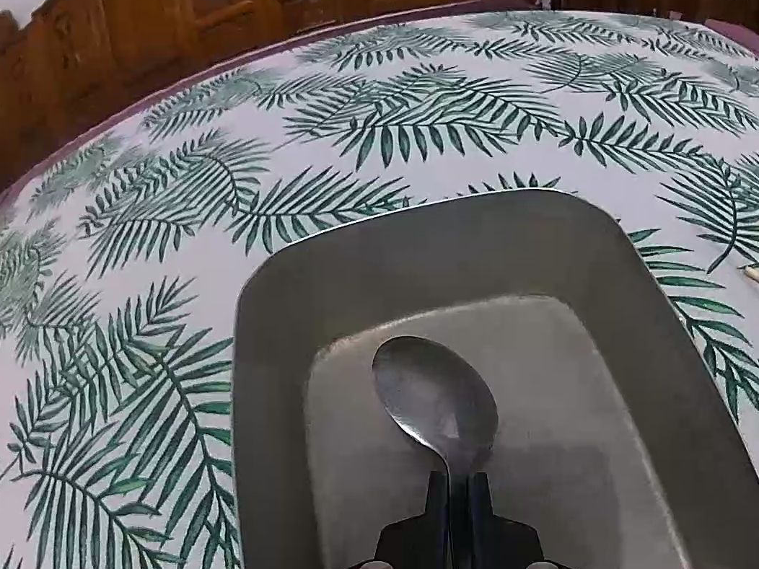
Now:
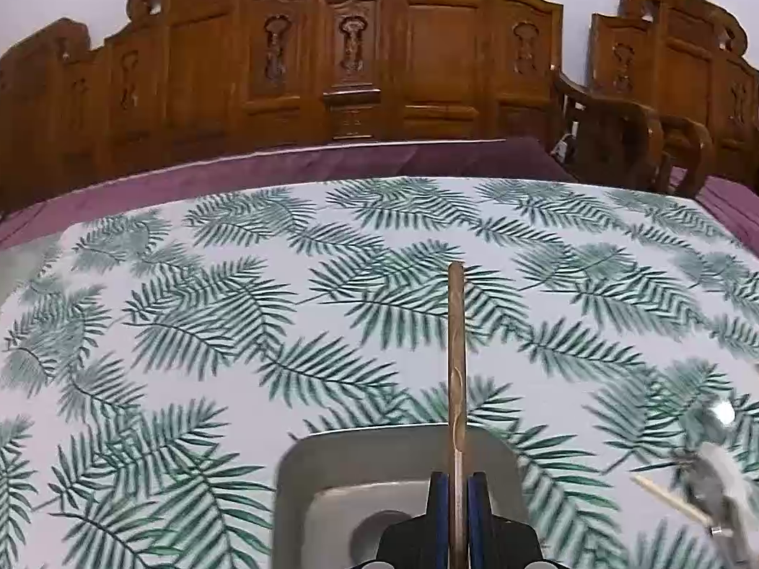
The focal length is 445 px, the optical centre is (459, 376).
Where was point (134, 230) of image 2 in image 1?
[88, 157]
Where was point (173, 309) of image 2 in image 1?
[129, 204]
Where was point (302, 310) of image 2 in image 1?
[278, 155]
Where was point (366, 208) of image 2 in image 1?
[341, 56]
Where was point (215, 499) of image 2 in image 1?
[183, 396]
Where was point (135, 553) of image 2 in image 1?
[97, 499]
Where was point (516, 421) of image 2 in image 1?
hidden
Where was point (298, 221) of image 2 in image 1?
[264, 85]
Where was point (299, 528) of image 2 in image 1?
[298, 404]
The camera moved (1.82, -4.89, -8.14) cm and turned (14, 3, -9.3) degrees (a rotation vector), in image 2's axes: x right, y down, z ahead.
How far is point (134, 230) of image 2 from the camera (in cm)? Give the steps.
Match in image 1: (88, 157)
Lens distortion: too large to triangulate
Depth by eye ≈ 48.5 cm
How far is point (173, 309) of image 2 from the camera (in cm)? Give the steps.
Match in image 1: (129, 204)
Lens distortion: too large to triangulate
Depth by eye ≈ 36.8 cm
